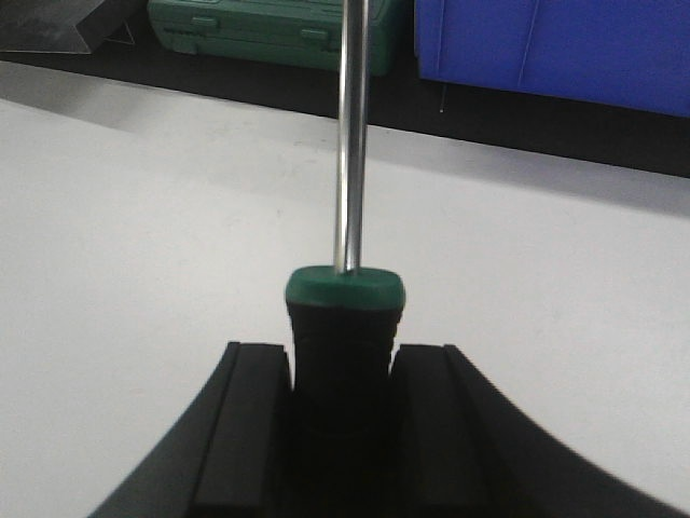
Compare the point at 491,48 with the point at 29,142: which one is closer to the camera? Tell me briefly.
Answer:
Should be the point at 491,48.
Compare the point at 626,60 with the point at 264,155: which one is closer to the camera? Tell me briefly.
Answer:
Should be the point at 626,60.
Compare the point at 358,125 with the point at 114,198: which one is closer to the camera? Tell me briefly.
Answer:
Should be the point at 358,125.
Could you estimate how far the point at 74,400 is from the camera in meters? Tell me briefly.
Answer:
Estimated at 0.507 meters.
